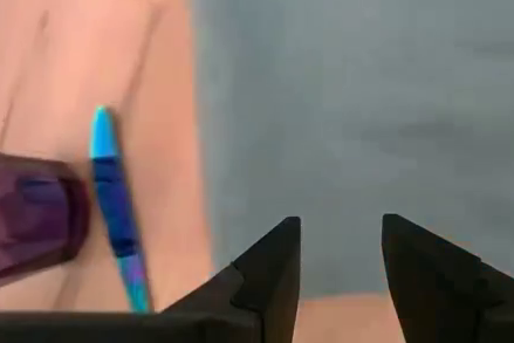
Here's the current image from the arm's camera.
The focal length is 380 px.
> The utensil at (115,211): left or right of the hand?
The utensil at (115,211) is positioned to the gripper's left.
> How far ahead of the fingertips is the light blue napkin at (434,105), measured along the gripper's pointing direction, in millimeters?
The approach-axis offset between the TCP and the light blue napkin at (434,105) is 52 mm.
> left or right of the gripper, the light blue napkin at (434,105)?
Relative to the end effector, the light blue napkin at (434,105) falls on the right.
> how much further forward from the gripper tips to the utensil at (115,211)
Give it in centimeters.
Ignoring sideways offset, the utensil at (115,211) is ahead of the fingertips along the approach axis by 8.3 cm.
